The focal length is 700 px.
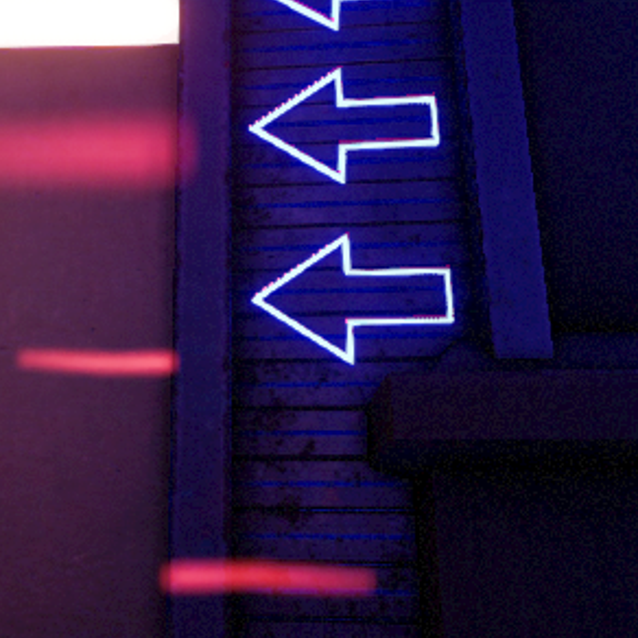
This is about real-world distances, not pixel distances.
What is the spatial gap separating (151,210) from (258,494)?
2.77m

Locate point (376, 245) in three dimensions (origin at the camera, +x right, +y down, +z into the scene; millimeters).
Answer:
(369, -489, 5529)

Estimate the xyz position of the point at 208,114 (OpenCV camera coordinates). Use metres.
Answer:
(-0.88, -1.50, 5.60)

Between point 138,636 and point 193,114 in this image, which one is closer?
point 138,636

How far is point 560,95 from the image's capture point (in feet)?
20.6

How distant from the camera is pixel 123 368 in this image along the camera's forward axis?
548 cm

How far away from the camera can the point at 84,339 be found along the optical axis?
5.52 m

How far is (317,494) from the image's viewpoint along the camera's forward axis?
15.4 feet

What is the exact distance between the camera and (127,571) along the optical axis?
15.8 ft

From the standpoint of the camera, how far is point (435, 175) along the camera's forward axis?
19.1 feet

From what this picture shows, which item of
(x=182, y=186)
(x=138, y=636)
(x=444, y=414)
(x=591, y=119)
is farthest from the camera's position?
(x=591, y=119)

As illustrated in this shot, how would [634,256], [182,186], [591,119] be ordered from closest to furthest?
[182,186] → [634,256] → [591,119]

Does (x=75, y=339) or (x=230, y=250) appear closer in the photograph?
(x=230, y=250)

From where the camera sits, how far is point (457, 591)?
13.7ft

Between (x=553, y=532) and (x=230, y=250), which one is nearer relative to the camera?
(x=553, y=532)

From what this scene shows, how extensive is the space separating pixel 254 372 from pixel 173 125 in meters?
2.68

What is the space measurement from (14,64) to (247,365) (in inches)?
148

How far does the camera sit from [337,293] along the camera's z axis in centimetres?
533

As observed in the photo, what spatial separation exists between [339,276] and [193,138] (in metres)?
1.51

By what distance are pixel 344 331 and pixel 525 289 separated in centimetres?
121

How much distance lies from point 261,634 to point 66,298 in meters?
3.14

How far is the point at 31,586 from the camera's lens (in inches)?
183

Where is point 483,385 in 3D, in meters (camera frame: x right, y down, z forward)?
(0.93, 0.43, 4.44)
